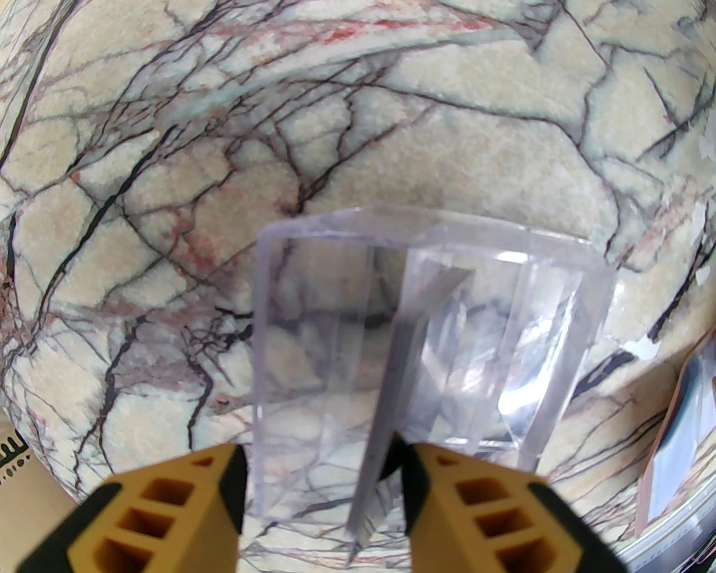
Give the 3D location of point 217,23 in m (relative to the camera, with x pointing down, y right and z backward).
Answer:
(-0.106, -0.046, -0.125)

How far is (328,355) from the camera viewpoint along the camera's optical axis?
15.6cm

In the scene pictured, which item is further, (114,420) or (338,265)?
(114,420)

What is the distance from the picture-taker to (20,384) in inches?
8.70

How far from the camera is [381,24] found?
11.6 centimetres

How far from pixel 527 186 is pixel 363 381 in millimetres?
105

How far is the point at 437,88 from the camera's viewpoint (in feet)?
0.393

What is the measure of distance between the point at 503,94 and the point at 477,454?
0.156m

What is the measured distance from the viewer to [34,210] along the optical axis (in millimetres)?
168

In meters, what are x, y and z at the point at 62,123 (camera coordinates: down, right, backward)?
(-0.082, -0.143, -0.150)

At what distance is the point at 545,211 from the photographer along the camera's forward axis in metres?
0.124

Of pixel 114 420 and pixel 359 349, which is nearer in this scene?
pixel 359 349

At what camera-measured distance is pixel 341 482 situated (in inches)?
6.97

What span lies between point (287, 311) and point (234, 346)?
0.105 feet

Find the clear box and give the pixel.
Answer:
(425,313)

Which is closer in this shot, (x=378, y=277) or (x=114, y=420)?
(x=378, y=277)

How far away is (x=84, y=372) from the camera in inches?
7.56

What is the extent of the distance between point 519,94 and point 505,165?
3.0 centimetres
